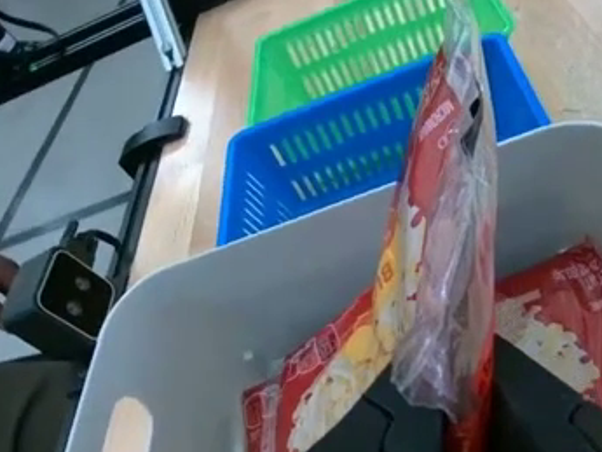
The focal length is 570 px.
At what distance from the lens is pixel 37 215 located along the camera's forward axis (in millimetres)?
2505

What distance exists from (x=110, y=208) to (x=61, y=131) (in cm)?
91.8

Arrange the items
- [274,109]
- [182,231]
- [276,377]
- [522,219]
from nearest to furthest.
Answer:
[522,219]
[276,377]
[274,109]
[182,231]

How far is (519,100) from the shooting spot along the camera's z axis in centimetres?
24.4

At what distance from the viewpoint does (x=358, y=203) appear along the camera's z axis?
20.1 cm

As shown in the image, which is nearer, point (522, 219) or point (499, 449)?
point (499, 449)

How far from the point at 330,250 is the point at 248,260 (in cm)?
3.1

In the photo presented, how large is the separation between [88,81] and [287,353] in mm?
3369

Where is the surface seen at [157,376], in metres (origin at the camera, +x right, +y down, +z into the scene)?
(-0.054, 0.058, 0.225)

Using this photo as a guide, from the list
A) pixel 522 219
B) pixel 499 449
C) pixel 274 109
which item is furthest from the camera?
pixel 274 109

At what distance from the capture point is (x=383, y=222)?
20.5cm

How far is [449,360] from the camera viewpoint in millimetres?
74

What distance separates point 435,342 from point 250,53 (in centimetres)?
49.7

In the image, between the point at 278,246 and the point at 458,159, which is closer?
the point at 458,159

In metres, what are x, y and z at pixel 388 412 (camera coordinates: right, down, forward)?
(0.011, 0.023, 0.069)

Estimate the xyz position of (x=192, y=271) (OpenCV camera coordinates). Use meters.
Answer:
(-0.040, 0.018, 0.225)

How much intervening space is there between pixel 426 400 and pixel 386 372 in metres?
0.01

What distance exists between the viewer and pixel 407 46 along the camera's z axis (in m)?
0.39

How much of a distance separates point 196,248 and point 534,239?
0.748 feet

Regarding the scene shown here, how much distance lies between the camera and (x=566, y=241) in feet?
0.66

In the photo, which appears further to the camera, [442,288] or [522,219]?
[522,219]

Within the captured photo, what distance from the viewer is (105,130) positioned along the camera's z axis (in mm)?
2778

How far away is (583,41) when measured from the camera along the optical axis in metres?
0.33
